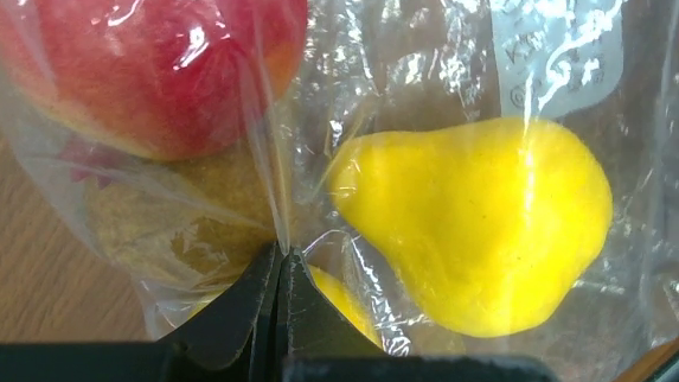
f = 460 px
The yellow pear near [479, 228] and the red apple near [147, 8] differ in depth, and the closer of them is the red apple.
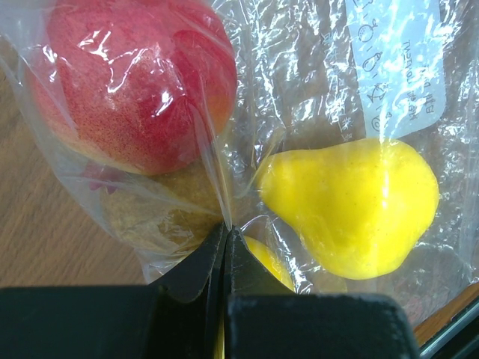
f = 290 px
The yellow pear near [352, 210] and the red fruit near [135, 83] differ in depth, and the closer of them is the red fruit.
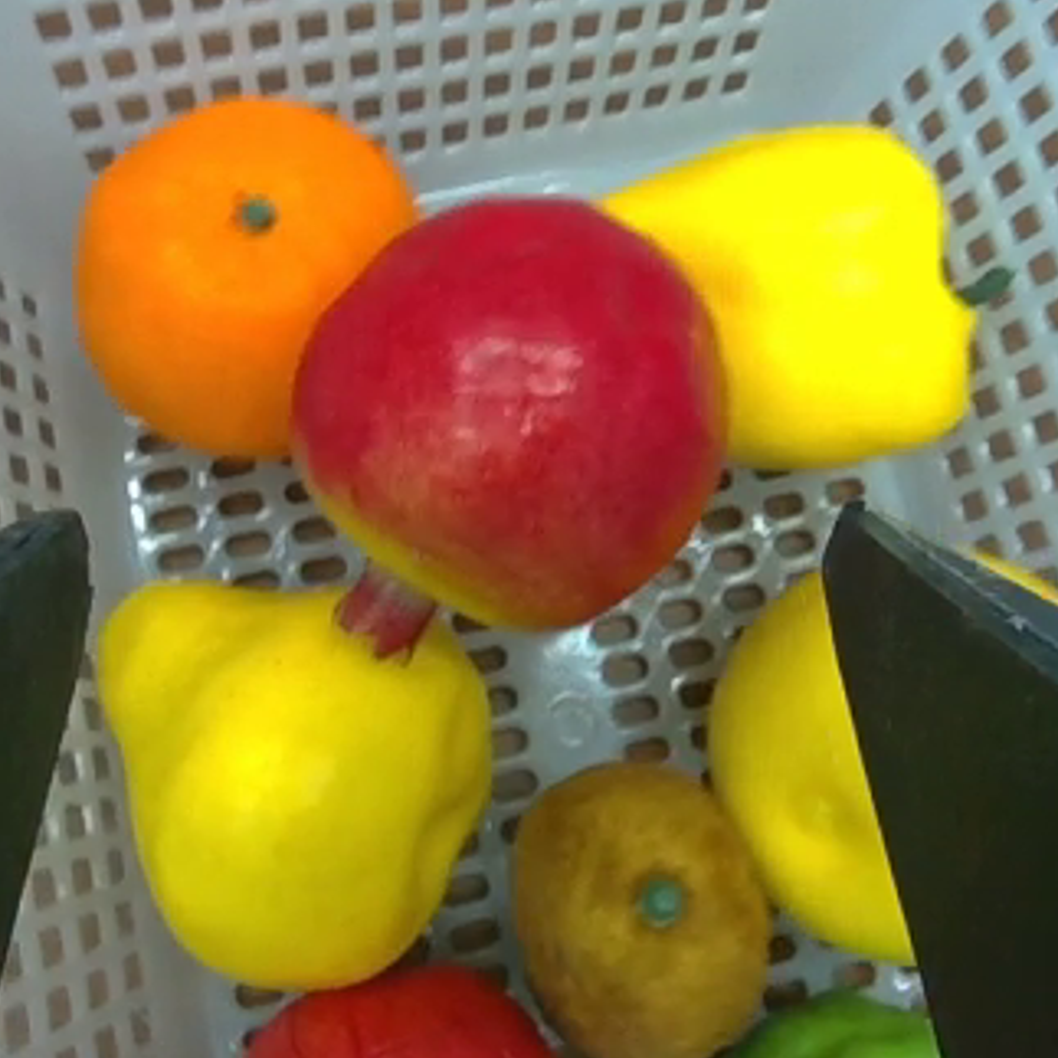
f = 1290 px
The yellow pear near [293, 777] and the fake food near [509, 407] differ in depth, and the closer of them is the fake food.
